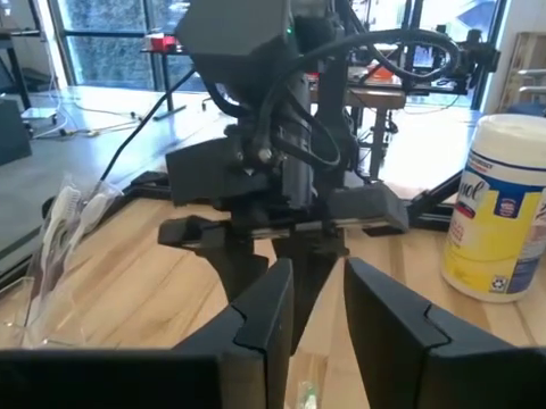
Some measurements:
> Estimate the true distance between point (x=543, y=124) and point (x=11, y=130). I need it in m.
Around 3.728 m
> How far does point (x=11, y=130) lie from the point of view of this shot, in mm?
Around 3131 mm
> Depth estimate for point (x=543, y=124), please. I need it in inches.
Around 14.9 in
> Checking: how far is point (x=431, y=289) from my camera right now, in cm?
Around 46.2 cm
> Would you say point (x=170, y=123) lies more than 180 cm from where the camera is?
Yes
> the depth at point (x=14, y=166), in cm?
Around 308.4 cm
